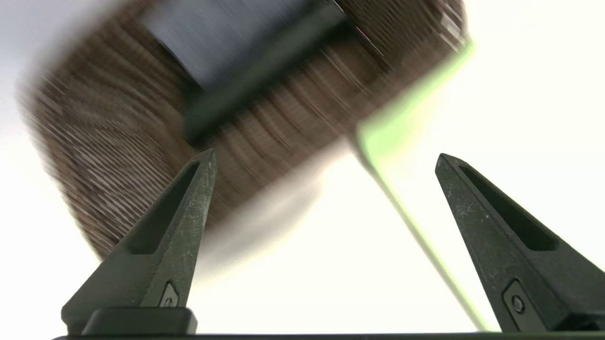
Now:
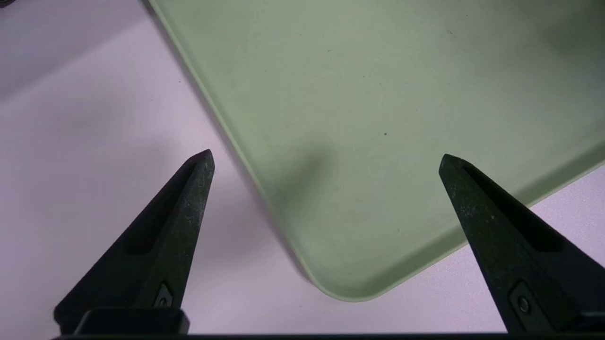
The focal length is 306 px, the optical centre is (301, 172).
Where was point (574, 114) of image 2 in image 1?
out of view
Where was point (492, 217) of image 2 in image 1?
on the gripper
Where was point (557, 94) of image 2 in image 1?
out of view
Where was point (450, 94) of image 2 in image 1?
out of view
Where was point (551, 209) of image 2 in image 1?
out of view
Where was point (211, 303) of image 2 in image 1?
out of view
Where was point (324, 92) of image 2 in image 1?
hidden
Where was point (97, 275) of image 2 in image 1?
on the gripper
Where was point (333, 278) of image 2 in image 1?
out of view
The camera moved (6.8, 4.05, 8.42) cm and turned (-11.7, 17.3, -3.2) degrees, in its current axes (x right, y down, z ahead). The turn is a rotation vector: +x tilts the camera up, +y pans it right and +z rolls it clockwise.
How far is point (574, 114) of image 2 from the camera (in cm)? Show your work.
Same point in image 1: out of view, so can't triangulate
Estimated depth ≈ 20.7 cm
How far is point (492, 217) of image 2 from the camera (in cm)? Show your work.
Same point in image 1: it moves with the camera, so can't triangulate
Estimated depth ≈ 8.8 cm
